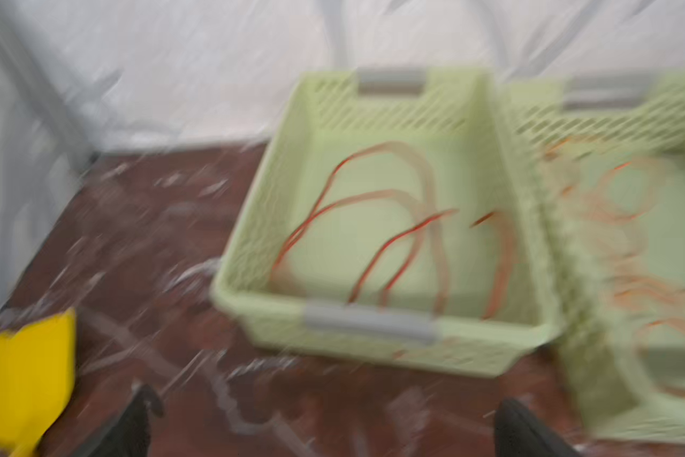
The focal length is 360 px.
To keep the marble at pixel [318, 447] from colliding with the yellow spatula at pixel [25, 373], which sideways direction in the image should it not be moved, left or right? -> left
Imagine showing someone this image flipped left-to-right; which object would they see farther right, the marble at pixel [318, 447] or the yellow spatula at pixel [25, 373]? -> the yellow spatula
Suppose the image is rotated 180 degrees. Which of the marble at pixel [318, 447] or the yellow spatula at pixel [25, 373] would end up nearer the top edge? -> the marble
